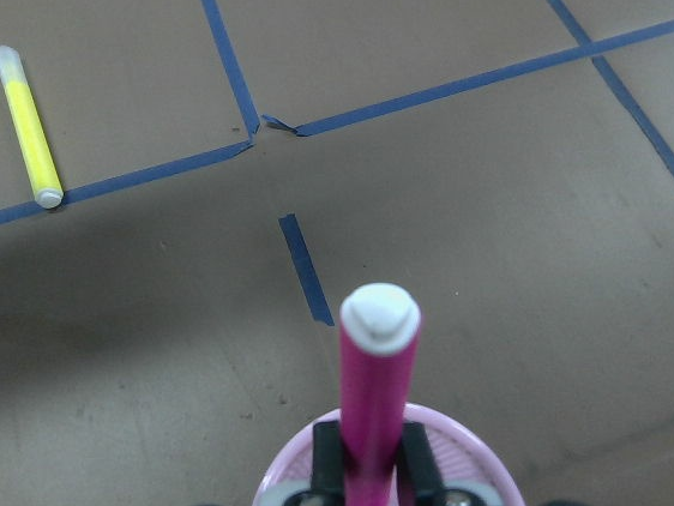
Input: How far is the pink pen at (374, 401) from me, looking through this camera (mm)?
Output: 121 mm
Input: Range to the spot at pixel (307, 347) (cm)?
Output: 30.0 cm
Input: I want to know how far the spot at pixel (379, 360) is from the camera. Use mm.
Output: 109 mm
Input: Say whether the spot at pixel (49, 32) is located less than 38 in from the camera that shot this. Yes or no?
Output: Yes
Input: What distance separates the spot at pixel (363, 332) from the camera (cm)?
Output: 10.8 cm
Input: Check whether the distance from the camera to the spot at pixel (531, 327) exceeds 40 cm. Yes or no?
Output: No
